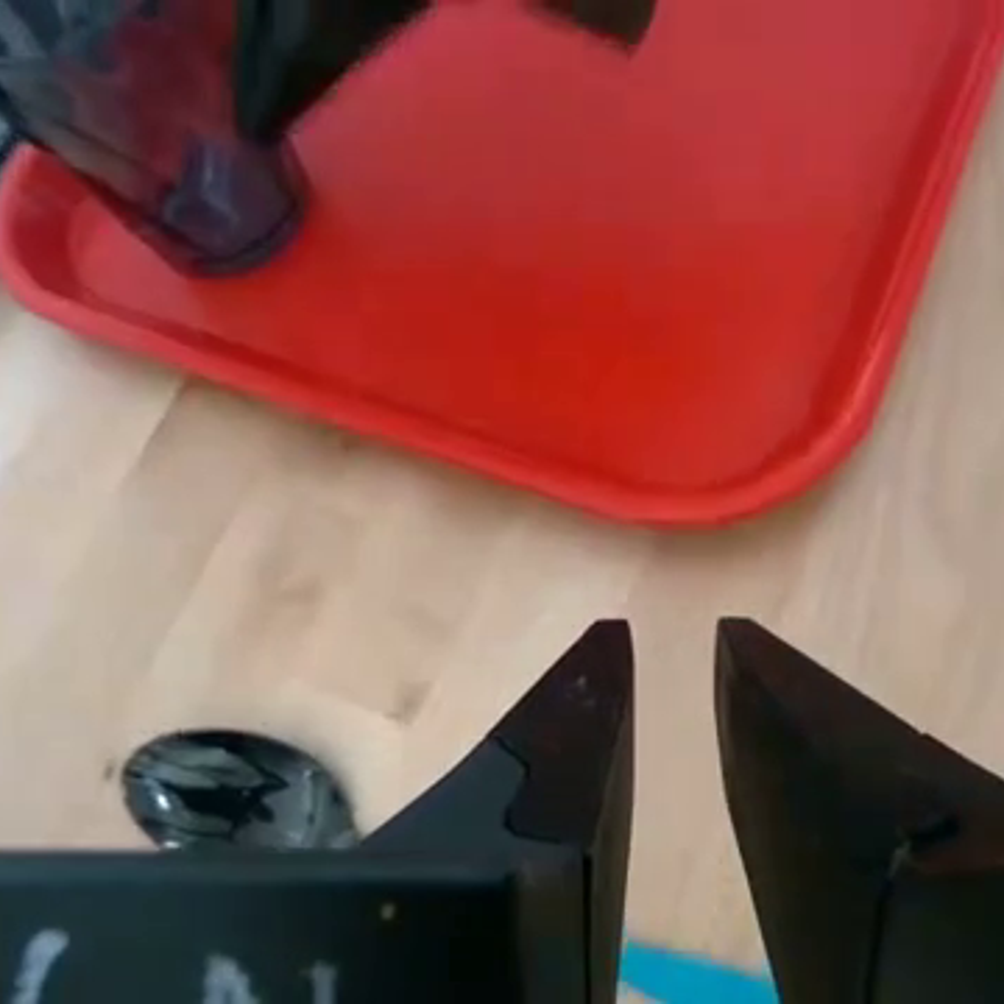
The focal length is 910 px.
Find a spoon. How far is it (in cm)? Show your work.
Pixel: (218, 796)
Edge pixels: (124, 790), (344, 790)
Apparent size = 344 - 124 = 220 px
Physical size ~ 6.0 cm
Distance = focal length * physical size / apparent size = 910 * 6.0 / 220 = 24.8 cm
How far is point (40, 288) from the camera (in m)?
0.334
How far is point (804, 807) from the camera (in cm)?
7.2
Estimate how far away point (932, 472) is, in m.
0.283
